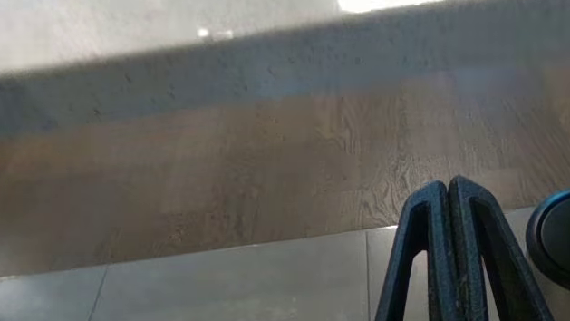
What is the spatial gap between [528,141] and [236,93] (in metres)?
1.185

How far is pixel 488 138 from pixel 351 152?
1.127ft

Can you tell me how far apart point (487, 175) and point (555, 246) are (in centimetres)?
54.2

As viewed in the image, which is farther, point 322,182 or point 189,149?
point 189,149

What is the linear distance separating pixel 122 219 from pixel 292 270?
1.565 ft

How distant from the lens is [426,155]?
138.5cm

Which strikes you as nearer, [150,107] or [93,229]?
[150,107]

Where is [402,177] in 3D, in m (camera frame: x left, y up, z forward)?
(-0.276, -0.039, 1.347)

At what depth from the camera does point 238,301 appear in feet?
3.955

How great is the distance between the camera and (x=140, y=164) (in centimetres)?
161.8

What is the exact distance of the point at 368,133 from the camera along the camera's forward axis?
58.79 inches

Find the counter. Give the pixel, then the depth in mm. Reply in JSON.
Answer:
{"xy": [557, 13], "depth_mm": 266}

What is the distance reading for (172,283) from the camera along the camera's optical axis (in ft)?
4.229

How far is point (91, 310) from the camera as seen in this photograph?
1.288 metres

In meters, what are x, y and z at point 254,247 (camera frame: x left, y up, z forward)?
(0.065, -0.193, 1.303)

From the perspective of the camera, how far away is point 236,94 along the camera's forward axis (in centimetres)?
31.1

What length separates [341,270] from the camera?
1191mm

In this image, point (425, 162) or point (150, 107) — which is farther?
point (425, 162)
